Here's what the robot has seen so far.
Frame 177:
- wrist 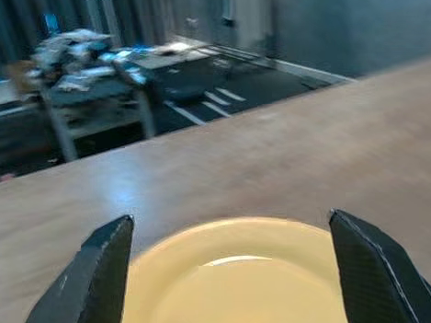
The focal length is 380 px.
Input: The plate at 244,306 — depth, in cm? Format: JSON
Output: {"value_cm": 26.1}
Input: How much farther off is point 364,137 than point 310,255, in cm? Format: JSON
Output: {"value_cm": 21.0}
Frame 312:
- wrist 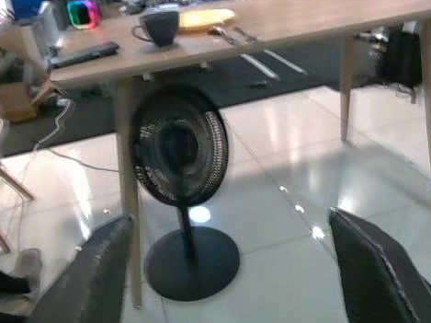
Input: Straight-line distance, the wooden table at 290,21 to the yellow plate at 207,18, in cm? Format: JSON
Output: {"value_cm": 21.3}
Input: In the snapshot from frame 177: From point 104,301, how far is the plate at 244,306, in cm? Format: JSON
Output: {"value_cm": 19.8}
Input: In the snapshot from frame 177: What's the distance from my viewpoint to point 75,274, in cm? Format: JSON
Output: {"value_cm": 7.7}
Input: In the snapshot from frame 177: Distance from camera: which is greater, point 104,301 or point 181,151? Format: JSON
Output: {"value": "point 181,151"}
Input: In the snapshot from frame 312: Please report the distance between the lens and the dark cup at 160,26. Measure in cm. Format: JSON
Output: {"value_cm": 82.2}
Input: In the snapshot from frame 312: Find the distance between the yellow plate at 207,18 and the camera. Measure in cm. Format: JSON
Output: {"value_cm": 98.7}
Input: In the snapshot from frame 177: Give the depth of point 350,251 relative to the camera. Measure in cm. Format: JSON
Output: {"value_cm": 9.3}
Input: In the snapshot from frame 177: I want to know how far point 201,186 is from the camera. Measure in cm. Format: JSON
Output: {"value_cm": 43.3}
